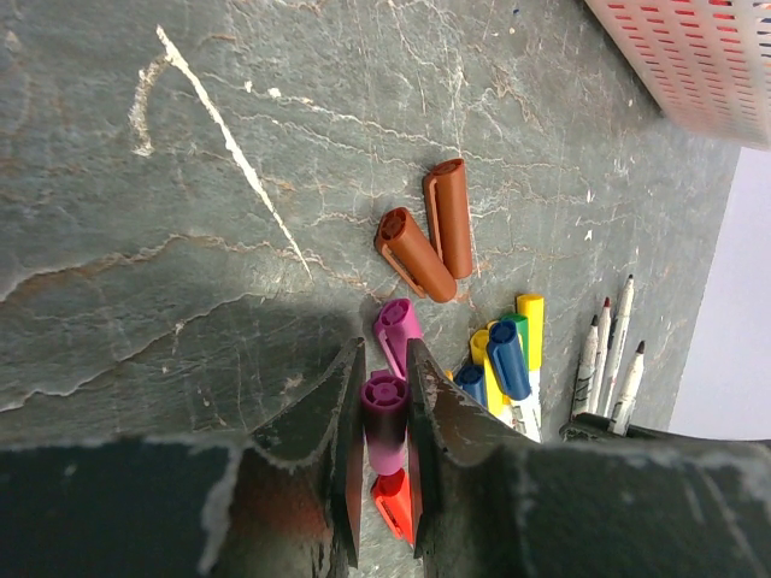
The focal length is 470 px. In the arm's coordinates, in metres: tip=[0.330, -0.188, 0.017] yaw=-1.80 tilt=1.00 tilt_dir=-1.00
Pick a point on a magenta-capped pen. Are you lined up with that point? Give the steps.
Magenta-capped pen: pixel (398, 325)
Where the gripper would land if it went straight down: (379, 346)
Offset right in the picture ≈ 0.004 m
Offset up in the picture ≈ 0.007 m
Picture right, in the arm's axes = (cos(yaw), sin(yaw)) = (cos(-1.80), sin(-1.80)) = (-0.227, -0.974)
Picture up, in the arm's axes = (-sin(yaw), cos(yaw)) = (0.974, -0.227)
Move = offset right × picture right + offset up × picture up = 0.004 × (-0.227, -0.974) + 0.007 × (0.974, -0.227) = (0.006, -0.005) m
New position = tip + move = (0.330, -0.188) + (0.006, -0.005) = (0.336, -0.193) m
Length of the move = √(0.006² + (-0.005)²) = 0.008 m
Lined up (within 0.02 m)? 0.008 < 0.02, so yes
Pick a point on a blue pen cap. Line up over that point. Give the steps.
Blue pen cap: pixel (504, 349)
Where the gripper would land if it went straight down: (379, 346)
Offset right in the picture ≈ 0.056 m
Offset up in the picture ≈ -0.014 m
Picture right, in the arm's axes = (cos(yaw), sin(yaw)) = (cos(-1.80), sin(-1.80)) = (-0.227, -0.974)
Picture up, in the arm's axes = (-sin(yaw), cos(yaw)) = (0.974, -0.227)
Move = offset right × picture right + offset up × picture up = 0.056 × (-0.227, -0.974) + (-0.014) × (0.974, -0.227) = (-0.026, -0.051) m
New position = tip + move = (0.330, -0.188) + (-0.026, -0.051) = (0.304, -0.239) m
Length of the move = √((-0.026)² + (-0.051)²) = 0.057 m
Lined up to begin with (within 0.02 m)? 0.057 ≥ 0.02, so no
